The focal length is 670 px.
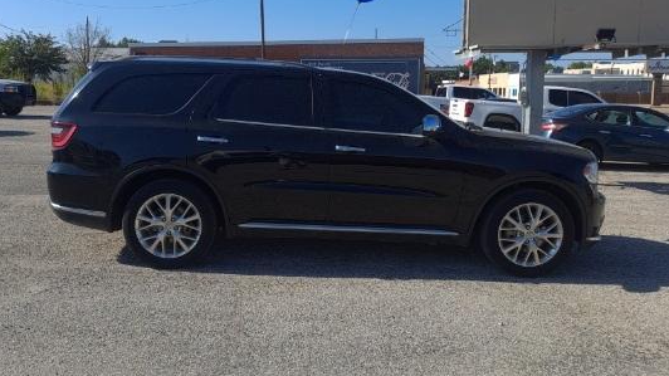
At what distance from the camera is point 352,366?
4.09 meters

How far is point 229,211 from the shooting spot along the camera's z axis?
19.3 feet

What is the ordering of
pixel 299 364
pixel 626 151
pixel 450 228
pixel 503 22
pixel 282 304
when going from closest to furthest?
pixel 299 364 < pixel 282 304 < pixel 450 228 < pixel 503 22 < pixel 626 151

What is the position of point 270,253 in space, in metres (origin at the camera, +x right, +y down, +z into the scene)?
(-0.61, 0.63, 6.44)

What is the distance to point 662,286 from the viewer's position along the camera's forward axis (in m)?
5.84

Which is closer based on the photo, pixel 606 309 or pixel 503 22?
pixel 606 309

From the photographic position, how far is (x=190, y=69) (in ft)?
19.6

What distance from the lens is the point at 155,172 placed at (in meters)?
5.84

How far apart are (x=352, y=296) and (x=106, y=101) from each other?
2782 mm

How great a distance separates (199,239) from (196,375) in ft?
6.83

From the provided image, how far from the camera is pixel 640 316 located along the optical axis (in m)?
5.09

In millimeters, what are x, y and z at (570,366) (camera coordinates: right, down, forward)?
(1457, 1104, 4197)

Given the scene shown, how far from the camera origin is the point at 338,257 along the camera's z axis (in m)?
6.37

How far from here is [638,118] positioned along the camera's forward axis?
14.6m

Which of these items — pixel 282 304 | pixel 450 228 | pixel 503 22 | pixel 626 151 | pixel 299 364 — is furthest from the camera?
pixel 626 151

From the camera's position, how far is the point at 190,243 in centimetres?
586

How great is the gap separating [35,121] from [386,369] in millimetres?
22250

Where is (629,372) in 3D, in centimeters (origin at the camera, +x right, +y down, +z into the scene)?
(179, 112, 414)

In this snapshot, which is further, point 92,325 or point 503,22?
point 503,22

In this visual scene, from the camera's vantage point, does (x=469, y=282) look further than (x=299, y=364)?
Yes

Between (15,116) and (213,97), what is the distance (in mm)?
22600

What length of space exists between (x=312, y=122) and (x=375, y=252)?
1493 mm

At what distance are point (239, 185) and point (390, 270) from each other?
154 centimetres
